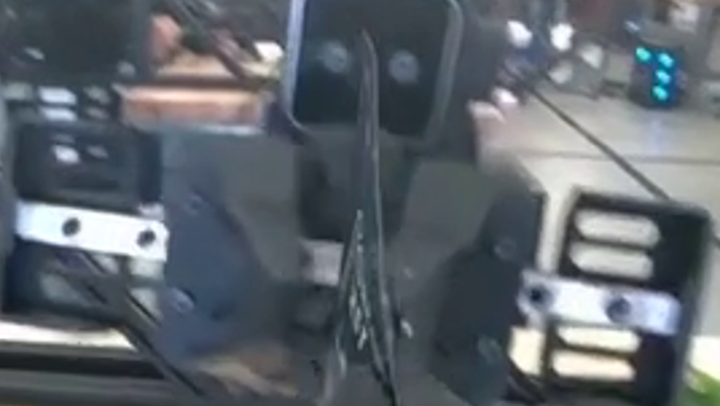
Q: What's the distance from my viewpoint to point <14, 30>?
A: about 198.2 cm
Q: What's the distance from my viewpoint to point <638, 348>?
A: about 24.3 cm
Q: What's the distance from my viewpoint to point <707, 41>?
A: about 524.4 cm
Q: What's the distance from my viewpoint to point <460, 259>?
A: about 21.3 cm
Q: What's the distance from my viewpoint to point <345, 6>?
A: about 24.5 cm
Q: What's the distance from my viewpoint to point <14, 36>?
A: about 198.3 cm
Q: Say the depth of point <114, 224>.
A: about 23.1 cm
